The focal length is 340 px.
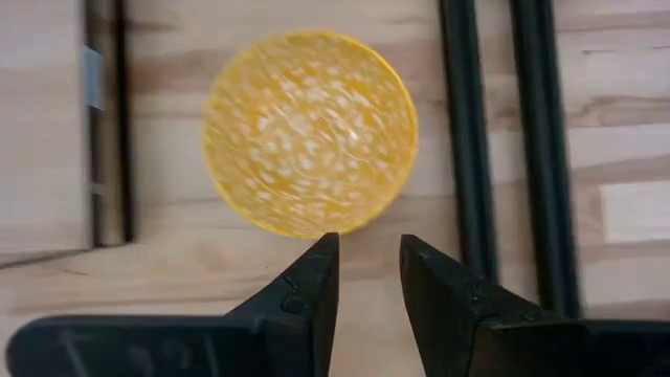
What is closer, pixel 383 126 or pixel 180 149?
pixel 383 126

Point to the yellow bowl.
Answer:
(311,130)

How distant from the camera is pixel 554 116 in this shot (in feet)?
0.75

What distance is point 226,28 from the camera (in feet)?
0.80

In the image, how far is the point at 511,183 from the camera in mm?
241

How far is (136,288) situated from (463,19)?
0.964 ft

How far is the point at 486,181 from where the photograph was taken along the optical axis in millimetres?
233

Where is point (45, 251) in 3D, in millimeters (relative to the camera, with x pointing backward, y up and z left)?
(-195, -36, 169)

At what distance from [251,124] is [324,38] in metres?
0.07

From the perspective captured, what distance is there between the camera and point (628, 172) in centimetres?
24.5

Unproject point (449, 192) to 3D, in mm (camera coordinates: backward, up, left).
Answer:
(-248, -2, -83)

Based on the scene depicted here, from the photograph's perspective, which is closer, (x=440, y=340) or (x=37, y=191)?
(x=440, y=340)

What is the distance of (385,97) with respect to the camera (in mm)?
197

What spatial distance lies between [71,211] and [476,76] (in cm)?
26.9

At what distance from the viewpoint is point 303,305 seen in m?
0.06

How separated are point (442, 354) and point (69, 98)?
0.24 meters

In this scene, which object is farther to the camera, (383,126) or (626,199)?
(626,199)

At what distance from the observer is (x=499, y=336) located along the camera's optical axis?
0.05 m
